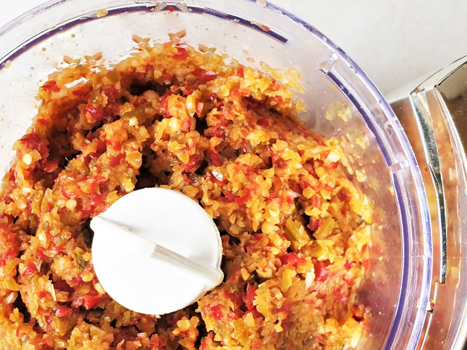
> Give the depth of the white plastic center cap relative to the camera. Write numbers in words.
Twenty-six centimetres
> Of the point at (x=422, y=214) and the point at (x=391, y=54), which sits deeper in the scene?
The point at (x=391, y=54)
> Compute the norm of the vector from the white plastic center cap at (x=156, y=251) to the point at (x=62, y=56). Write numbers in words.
Eight centimetres
